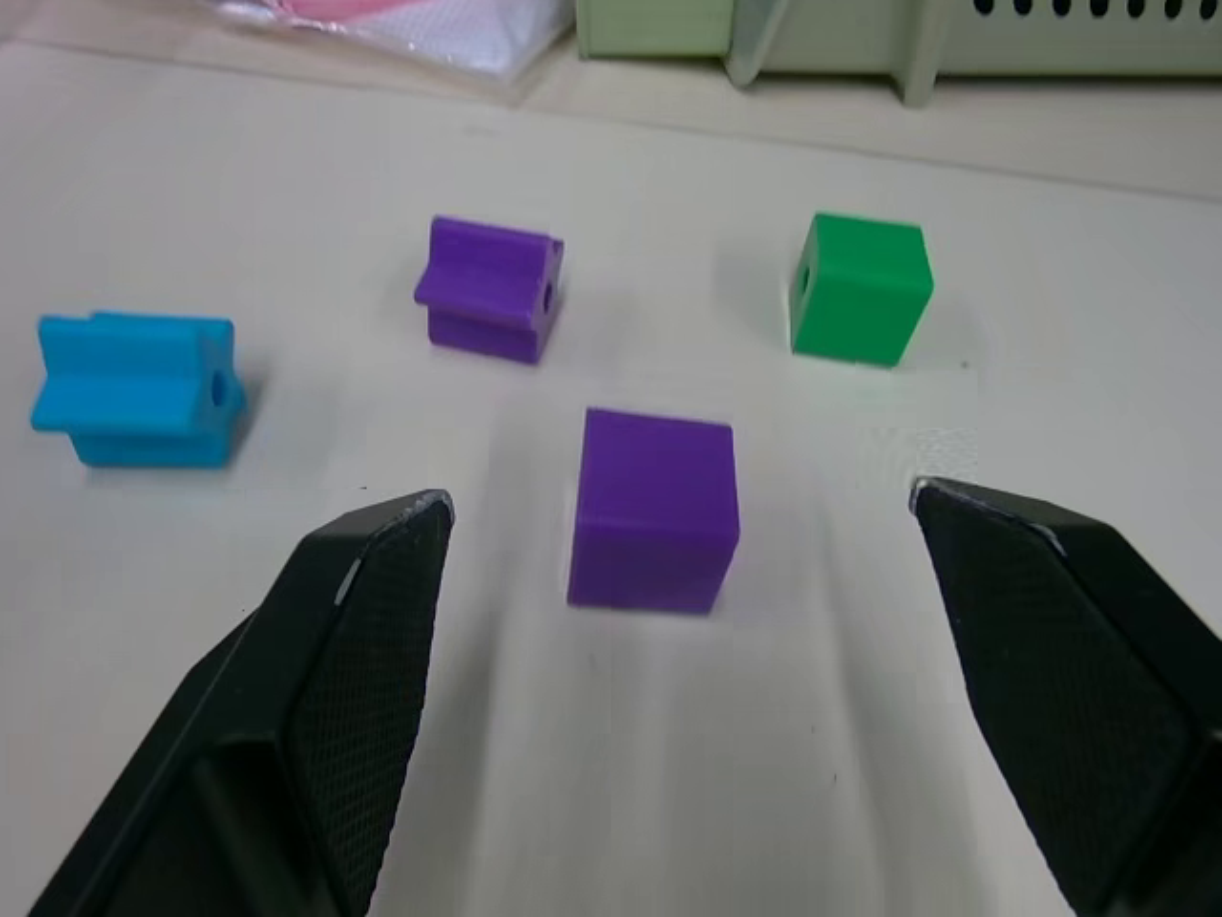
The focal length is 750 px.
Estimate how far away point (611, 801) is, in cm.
12.6
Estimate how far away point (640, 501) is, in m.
0.130
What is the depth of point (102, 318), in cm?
14.9
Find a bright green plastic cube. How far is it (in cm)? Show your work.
Position in the image: (863, 281)
Opposite edges: (851, 361), (872, 221)
Span in pixels = √((872 − 851)² + (361 − 221)²) = 142 px
Real span ≈ 3.7 cm
Depth = focal length × real span / span in pixels = 750 × 3.7 / 142 = 19.5 cm
